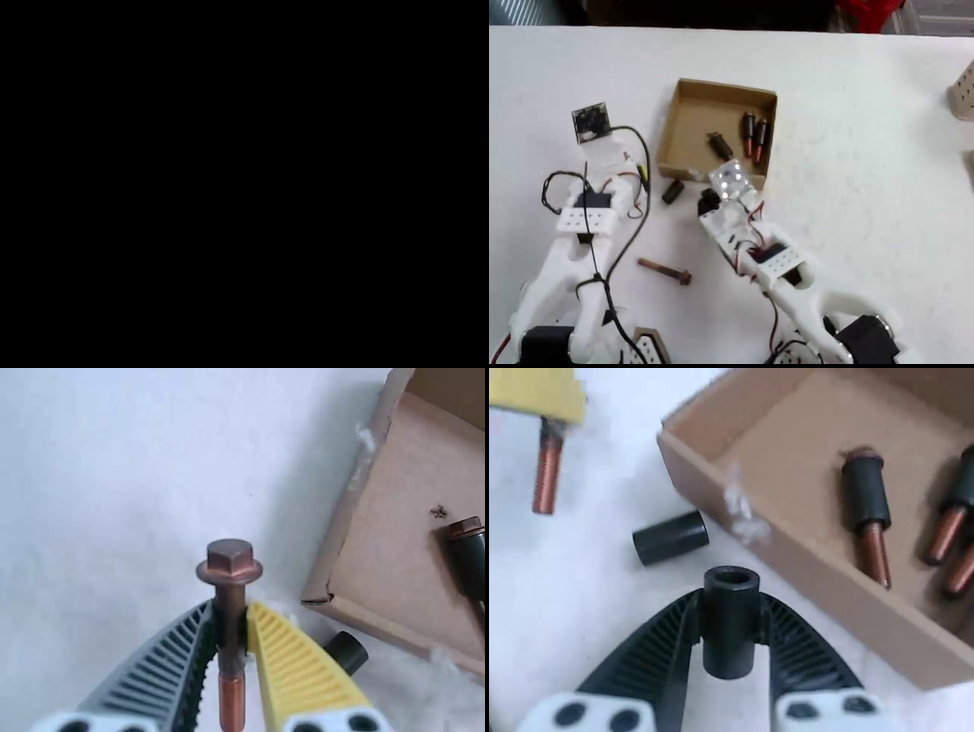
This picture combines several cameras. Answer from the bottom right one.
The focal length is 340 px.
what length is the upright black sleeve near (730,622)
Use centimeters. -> 3.9 cm
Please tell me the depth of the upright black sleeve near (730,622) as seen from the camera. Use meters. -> 0.112 m
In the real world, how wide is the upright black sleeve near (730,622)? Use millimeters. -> 18 mm
